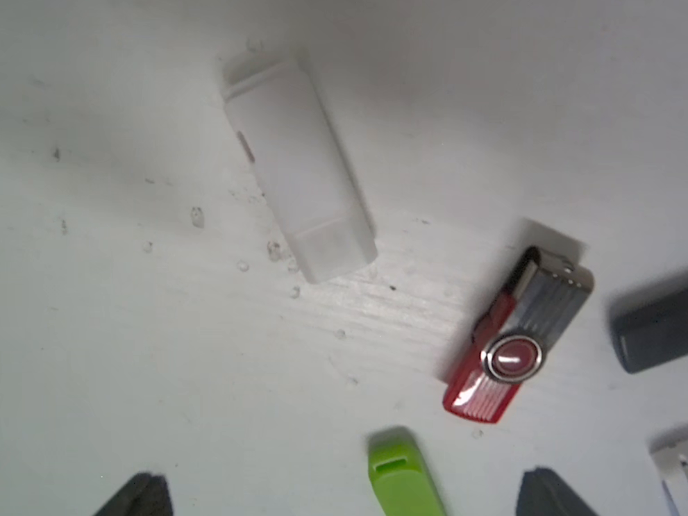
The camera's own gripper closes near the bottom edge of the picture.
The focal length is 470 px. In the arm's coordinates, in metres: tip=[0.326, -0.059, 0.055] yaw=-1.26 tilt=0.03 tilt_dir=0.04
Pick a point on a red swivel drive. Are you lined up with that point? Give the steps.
Red swivel drive: at (518, 333)
Where the gripper would land: (348, 334)
Offset right in the picture ≈ 0.047 m
Offset up in the picture ≈ 0.008 m
Picture right, in the arm's axes = (cos(yaw), sin(yaw)) = (cos(-1.26), sin(-1.26)) = (0.306, -0.952)
Picture up, in the arm's axes = (-sin(yaw), cos(yaw)) = (0.952, 0.306)
Move = offset right · picture right + offset up · picture up = 0.047 · (0.306, -0.952) + 0.008 · (0.952, 0.306) = (0.022, -0.042) m
Target = tip + move = (0.326, -0.059) + (0.022, -0.042) = (0.348, -0.101) m
Length of the move = √(0.022² + (-0.042)²) = 0.047 m
Lined up (within 0.02 m)? 0.047 ≥ 0.02, so no
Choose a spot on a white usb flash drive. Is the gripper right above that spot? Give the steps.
White usb flash drive: at (298, 167)
Where the gripper would land: (348, 334)
Offset right in the picture ≈ -0.012 m
Offset up in the picture ≈ 0.050 m
Picture right, in the arm's axes = (cos(yaw), sin(yaw)) = (cos(-1.26), sin(-1.26)) = (0.306, -0.952)
Picture up, in the arm's axes = (-sin(yaw), cos(yaw)) = (0.952, 0.306)
Move = offset right · picture right + offset up · picture up = -0.012 · (0.306, -0.952) + 0.050 · (0.952, 0.306) = (0.044, 0.027) m
Target = tip + move = (0.326, -0.059) + (0.044, 0.027) = (0.370, -0.032) m
Length of the move = √(0.044² + 0.027²) = 0.052 m
Lined up (within 0.02 m)? 0.052 ≥ 0.02, so no
